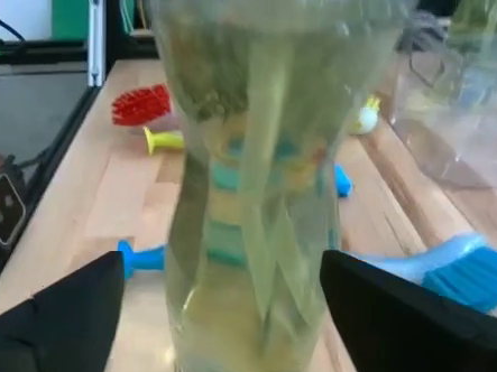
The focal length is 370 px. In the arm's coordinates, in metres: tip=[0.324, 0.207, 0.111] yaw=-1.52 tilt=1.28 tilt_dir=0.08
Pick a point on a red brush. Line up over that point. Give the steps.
Red brush: at (140, 105)
Where the gripper would land: (230, 264)
Error right in the image ≈ -0.073 m
Error up in the image ≈ 0.289 m
Image right, in the arm's axes = (cos(yaw), sin(yaw)) = (cos(-1.52), sin(-1.52)) = (0.051, -0.999)
Image up, in the arm's axes = (-sin(yaw), cos(yaw)) = (0.999, 0.051)
Move = error right × image right + error up × image up = -0.073 × (0.051, -0.999) + 0.289 × (0.999, 0.051) = (0.285, 0.088) m
Target = tip + move = (0.324, 0.207) + (0.285, 0.088) = (0.609, 0.295) m
Distance to move = √(0.285² + 0.088²) = 0.298 m
Lined up already (within 0.02 m)? 0.298 ≥ 0.02, so no
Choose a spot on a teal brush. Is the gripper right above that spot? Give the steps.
Teal brush: at (465, 270)
Where the gripper would land: (230, 264)
Error right in the image ≈ 0.142 m
Error up in the image ≈ 0.071 m
Image right, in the arm's axes = (cos(yaw), sin(yaw)) = (cos(-1.52), sin(-1.52)) = (0.051, -0.999)
Image up, in the arm's axes = (-sin(yaw), cos(yaw)) = (0.999, 0.051)
Move = error right × image right + error up × image up = 0.142 × (0.051, -0.999) + 0.071 × (0.999, 0.051) = (0.078, -0.138) m
Target = tip + move = (0.324, 0.207) + (0.078, -0.138) = (0.402, 0.069) m
Distance to move = √(0.078² + (-0.138)²) = 0.159 m
Lined up (within 0.02 m)? 0.159 ≥ 0.02, so no
